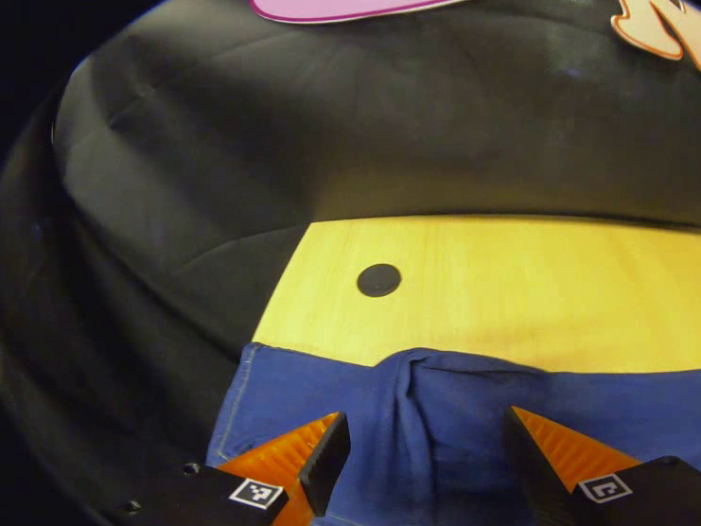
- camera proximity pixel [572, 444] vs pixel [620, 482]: pixel [620, 482]
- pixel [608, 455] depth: 5 centimeters
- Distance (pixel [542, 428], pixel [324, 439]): 10 centimeters
